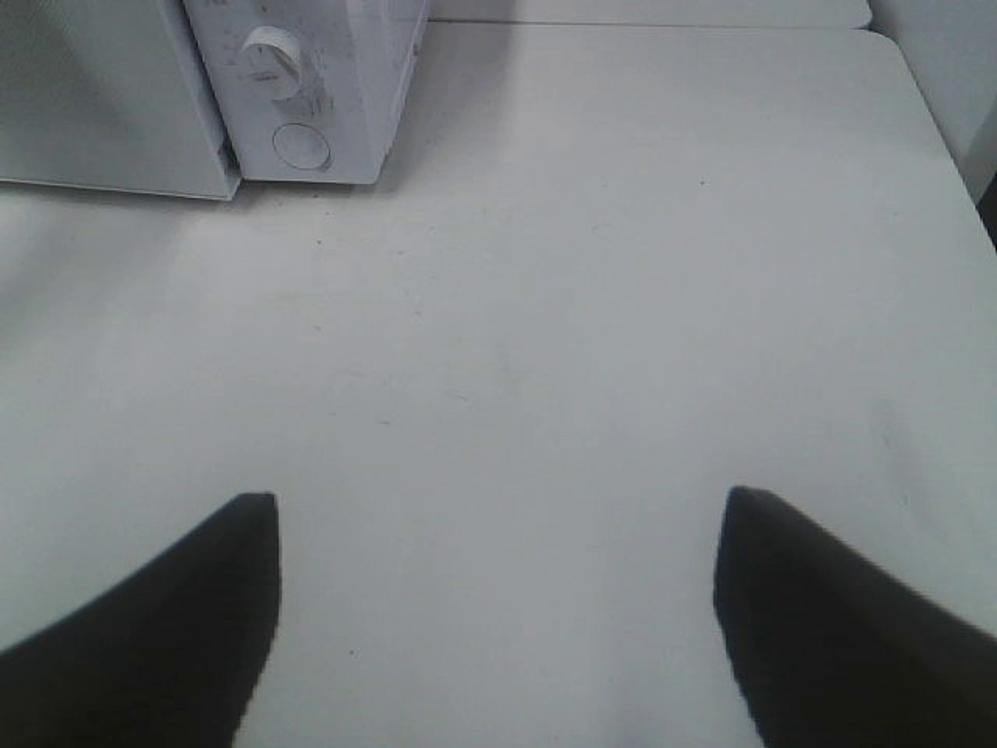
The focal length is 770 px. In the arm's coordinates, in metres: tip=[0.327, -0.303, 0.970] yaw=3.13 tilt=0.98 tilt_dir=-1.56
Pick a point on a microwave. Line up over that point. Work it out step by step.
Microwave: at (335, 64)
Going straight down, the gripper lands: below the image
Offset right in the image ≈ -0.093 m
Offset up in the image ≈ 0.356 m
Image right, in the arm's axes = (cos(yaw), sin(yaw)) = (cos(3.13), sin(3.13)) = (-1.000, 0.012)
Image up, in the arm's axes = (-sin(yaw), cos(yaw)) = (-0.012, -1.000)
Move = offset right × image right + offset up × image up = -0.093 × (-1.000, 0.012) + 0.356 × (-0.012, -1.000) = (0.089, -0.357) m
Goal = tip + move = (0.327, -0.303) + (0.089, -0.357) = (0.416, -0.660) m
Distance to move = √(0.089² + (-0.357)²) = 0.368 m
Lined up before the move (within 0.02 m)? 0.368 ≥ 0.02, so no
